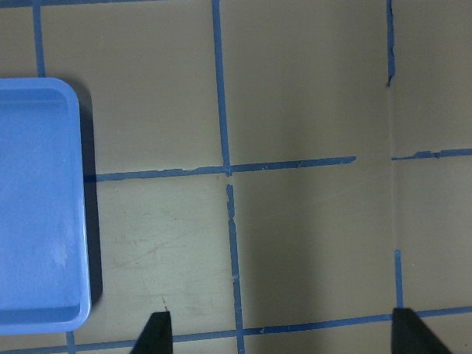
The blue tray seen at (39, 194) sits 17.7 in from the gripper's fingertips.
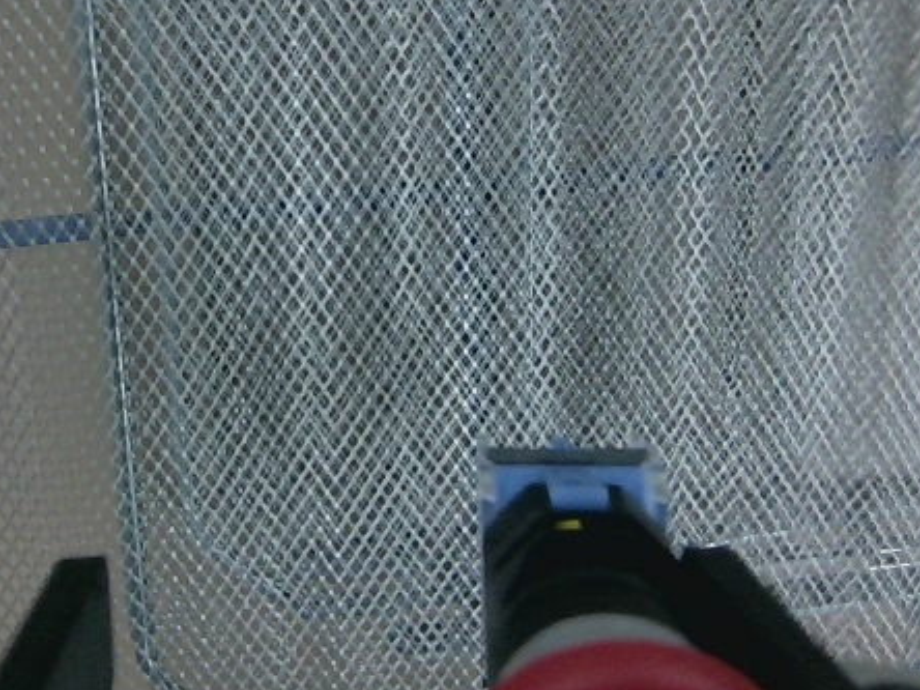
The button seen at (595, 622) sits 1.3 in from the gripper's fingertips.
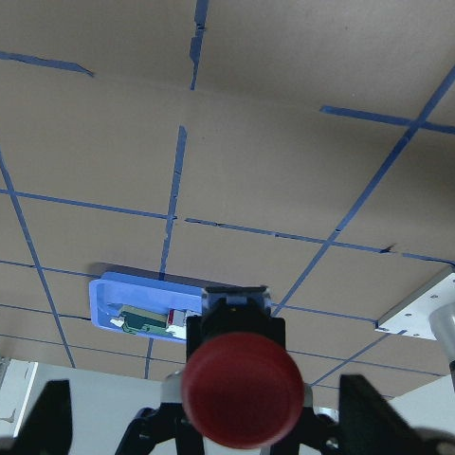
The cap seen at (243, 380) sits 1.0 in from the gripper's fingertips.
